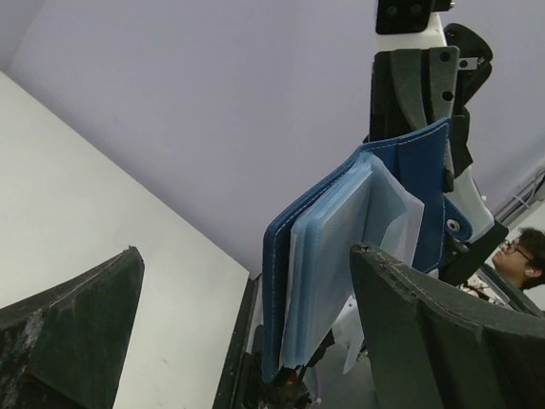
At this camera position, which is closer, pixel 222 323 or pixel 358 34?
pixel 222 323

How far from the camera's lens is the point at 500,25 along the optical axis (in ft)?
2.357

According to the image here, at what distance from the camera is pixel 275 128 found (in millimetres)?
821

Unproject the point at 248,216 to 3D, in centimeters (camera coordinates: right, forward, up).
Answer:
(-5.8, 88.3, -2.9)

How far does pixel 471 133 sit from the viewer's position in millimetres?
783

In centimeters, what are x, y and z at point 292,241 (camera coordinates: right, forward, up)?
(0.8, 15.1, -1.5)

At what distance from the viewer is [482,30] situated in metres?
0.723

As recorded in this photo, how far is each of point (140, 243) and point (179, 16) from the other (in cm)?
47.7

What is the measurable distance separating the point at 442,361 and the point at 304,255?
80mm

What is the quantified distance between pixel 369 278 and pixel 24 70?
3.199ft

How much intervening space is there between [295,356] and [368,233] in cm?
7.3

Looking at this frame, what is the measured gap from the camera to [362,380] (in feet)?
2.774

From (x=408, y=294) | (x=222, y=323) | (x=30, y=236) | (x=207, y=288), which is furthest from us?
(x=207, y=288)

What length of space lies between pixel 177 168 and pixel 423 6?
675mm

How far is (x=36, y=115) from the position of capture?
75.5 cm

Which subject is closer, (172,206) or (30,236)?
(30,236)

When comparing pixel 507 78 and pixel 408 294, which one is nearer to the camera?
pixel 408 294

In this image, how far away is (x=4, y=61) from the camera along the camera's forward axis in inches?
31.27

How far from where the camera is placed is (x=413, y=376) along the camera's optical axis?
0.088 m

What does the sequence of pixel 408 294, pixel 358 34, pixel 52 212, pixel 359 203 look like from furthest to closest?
pixel 358 34 → pixel 52 212 → pixel 359 203 → pixel 408 294

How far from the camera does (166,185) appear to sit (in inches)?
34.44

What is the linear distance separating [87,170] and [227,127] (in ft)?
0.997

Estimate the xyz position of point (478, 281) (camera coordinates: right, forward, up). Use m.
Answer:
(0.396, 0.722, -0.148)
